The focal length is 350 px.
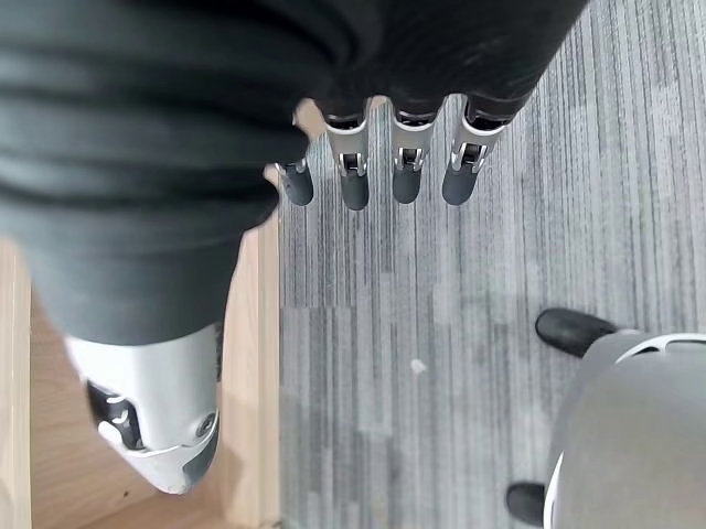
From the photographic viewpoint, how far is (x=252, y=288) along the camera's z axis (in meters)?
0.780

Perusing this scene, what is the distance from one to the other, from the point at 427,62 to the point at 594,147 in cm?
62.5

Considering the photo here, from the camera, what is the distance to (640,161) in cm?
50.2

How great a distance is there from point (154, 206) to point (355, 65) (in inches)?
1.74

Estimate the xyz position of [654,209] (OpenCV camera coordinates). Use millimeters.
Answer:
(453, -104, 489)

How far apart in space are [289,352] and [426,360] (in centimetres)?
31.9

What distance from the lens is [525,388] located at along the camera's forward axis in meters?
0.553

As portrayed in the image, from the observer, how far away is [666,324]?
47.3 cm

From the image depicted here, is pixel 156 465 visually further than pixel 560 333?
No

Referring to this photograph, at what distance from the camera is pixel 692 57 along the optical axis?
477 millimetres

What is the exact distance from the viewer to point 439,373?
2.037ft

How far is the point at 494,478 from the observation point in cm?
56.7

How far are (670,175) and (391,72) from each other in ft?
2.074

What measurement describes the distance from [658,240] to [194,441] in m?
0.644

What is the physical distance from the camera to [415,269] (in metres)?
0.656

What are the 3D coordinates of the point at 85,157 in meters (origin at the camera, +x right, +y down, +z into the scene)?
(-0.028, -0.014, 0.038)

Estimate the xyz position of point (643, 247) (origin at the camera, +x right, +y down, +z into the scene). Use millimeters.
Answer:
(438, -50, 492)

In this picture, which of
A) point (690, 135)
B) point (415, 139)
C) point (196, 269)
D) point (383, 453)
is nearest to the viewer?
point (196, 269)

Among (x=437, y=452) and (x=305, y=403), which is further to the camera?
(x=305, y=403)

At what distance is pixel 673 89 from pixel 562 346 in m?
0.406

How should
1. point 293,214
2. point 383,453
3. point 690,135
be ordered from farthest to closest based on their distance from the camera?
point 293,214 > point 383,453 > point 690,135

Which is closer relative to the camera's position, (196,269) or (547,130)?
(196,269)

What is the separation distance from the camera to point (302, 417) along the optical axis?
2.506ft
